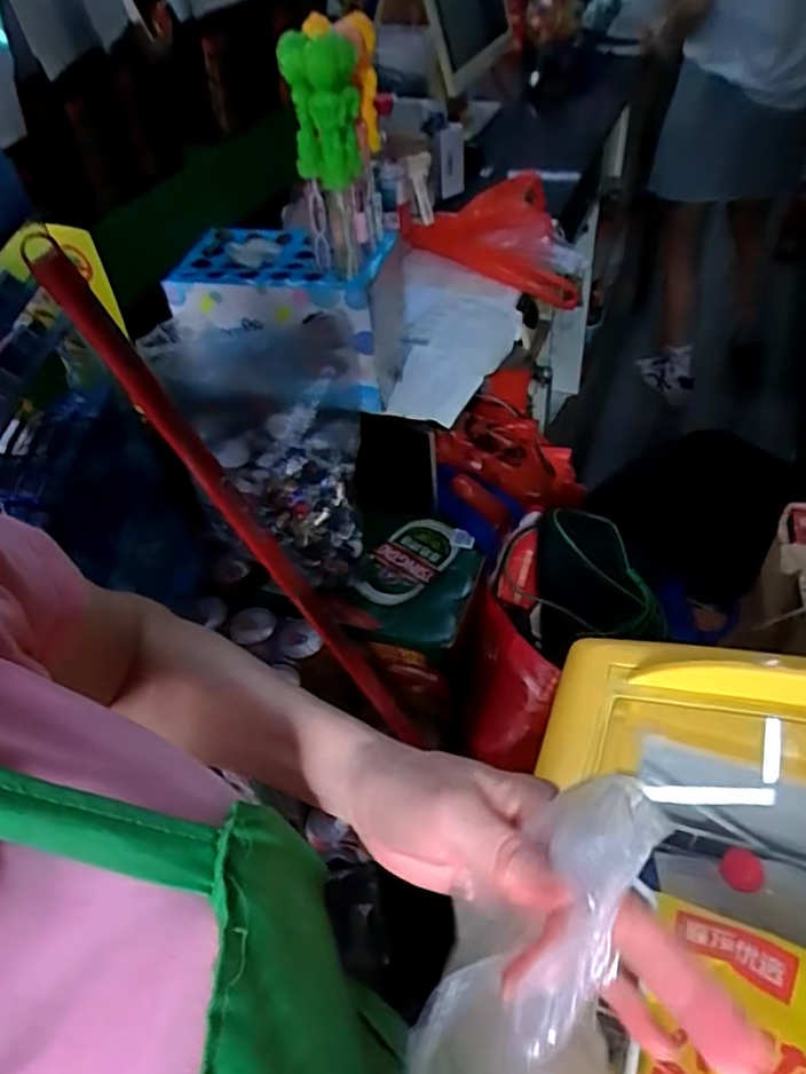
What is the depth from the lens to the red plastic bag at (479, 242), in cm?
101.0
